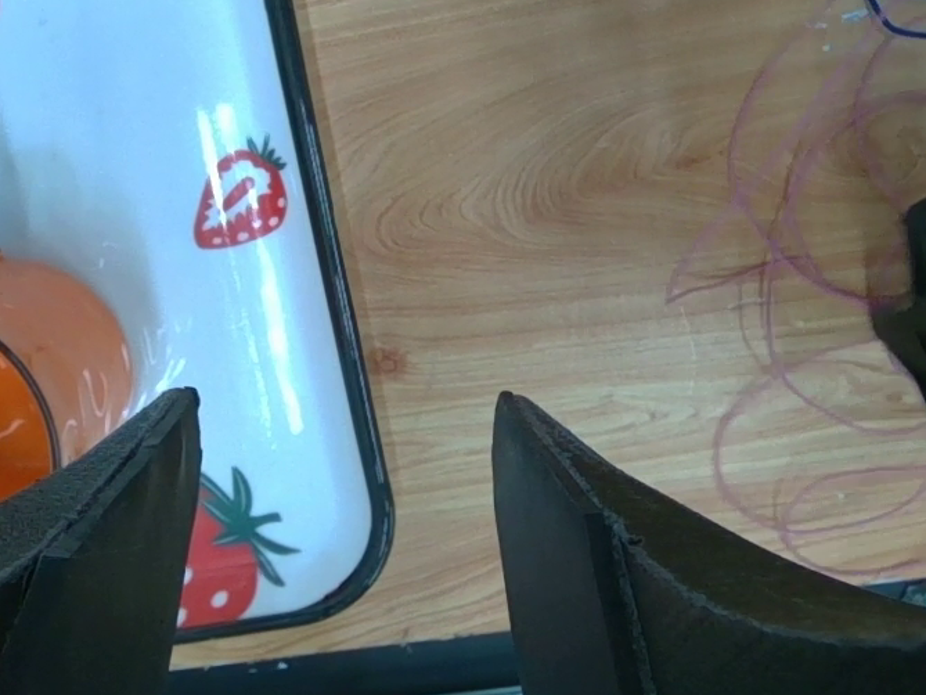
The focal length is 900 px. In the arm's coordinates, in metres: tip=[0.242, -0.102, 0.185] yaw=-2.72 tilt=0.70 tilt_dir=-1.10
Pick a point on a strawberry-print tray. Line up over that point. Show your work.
Strawberry-print tray: pixel (39, 47)
Spot straight below the gripper: (371, 270)
Offset right in the image ~ -0.116 m
Offset up in the image ~ 0.077 m
Image right, in the arm's axes = (cos(yaw), sin(yaw)) = (cos(-2.72), sin(-2.72)) = (-0.912, -0.409)
Image up, in the arm's axes = (-sin(yaw), cos(yaw)) = (0.409, -0.912)
Move = offset right * image right + offset up * image up = -0.116 * (-0.912, -0.409) + 0.077 * (0.409, -0.912) = (0.137, -0.023) m
New position = tip + move = (0.242, -0.102) + (0.137, -0.023) = (0.379, -0.125) m
Length of the move = sqrt(0.137**2 + (-0.023)**2) = 0.139 m
Lined up to begin with (within 0.02 m)? 0.139 >= 0.02, so no
